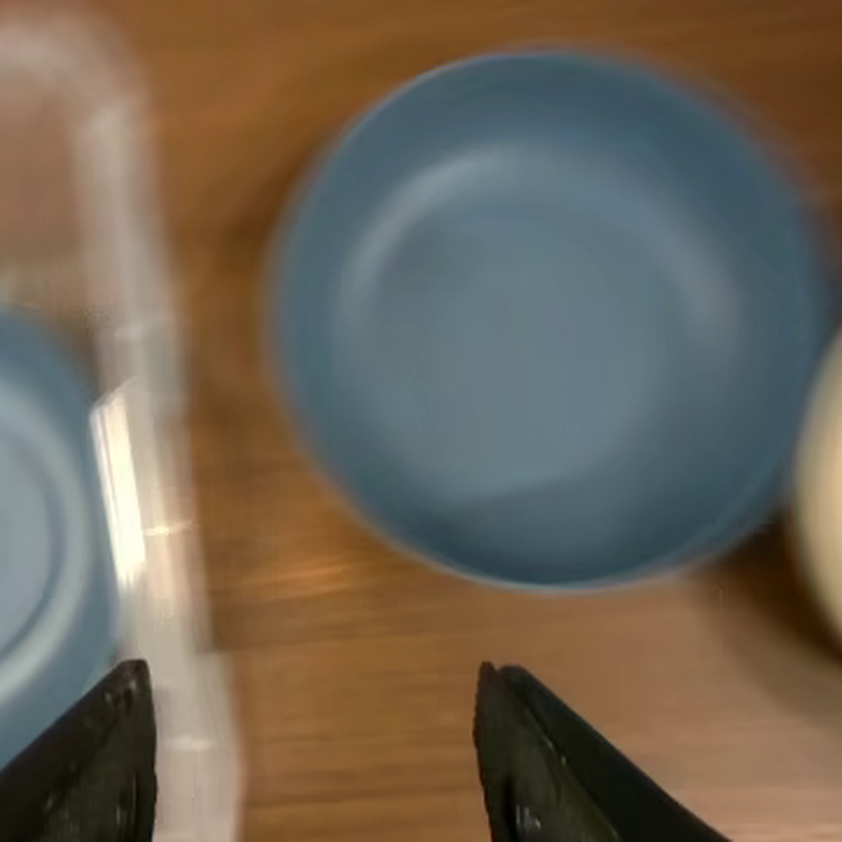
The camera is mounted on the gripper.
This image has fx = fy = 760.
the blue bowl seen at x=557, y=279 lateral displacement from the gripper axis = 96 mm right.
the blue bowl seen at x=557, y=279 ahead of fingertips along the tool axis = 255 mm.
